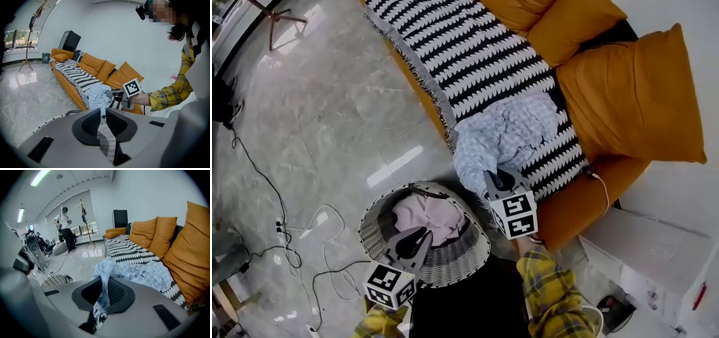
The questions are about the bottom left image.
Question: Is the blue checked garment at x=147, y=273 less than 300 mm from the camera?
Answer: yes

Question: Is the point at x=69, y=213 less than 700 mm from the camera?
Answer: no

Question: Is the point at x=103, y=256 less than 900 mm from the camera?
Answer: no

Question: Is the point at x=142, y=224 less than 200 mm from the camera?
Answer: no

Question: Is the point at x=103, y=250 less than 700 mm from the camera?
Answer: no

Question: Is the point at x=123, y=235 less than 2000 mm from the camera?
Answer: yes

